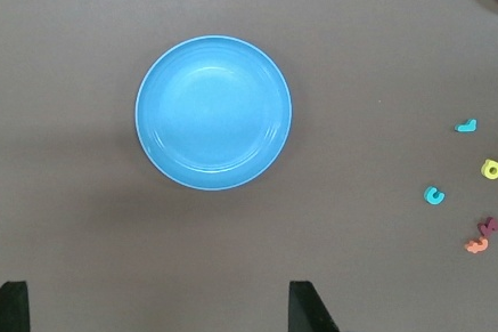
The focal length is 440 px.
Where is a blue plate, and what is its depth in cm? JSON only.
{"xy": [213, 100], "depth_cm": 57.2}
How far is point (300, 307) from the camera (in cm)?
13.2
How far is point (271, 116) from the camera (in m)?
0.574
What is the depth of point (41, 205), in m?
0.590
